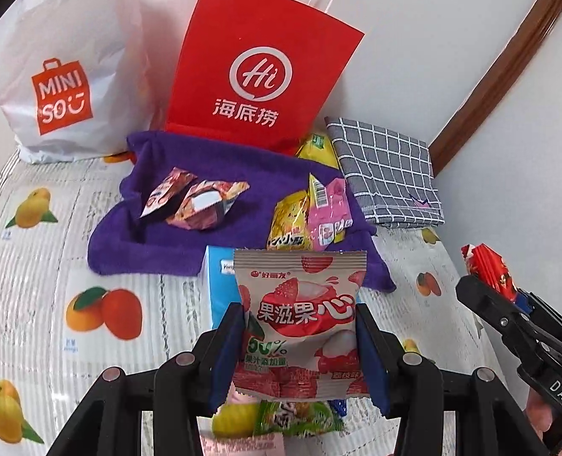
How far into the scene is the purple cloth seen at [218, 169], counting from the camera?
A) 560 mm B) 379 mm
B
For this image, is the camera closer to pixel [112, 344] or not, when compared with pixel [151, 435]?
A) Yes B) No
B
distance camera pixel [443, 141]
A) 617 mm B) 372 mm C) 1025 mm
A
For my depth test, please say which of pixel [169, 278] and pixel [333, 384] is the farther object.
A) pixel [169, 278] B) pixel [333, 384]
A
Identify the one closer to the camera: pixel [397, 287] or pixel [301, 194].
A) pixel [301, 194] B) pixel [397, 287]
A
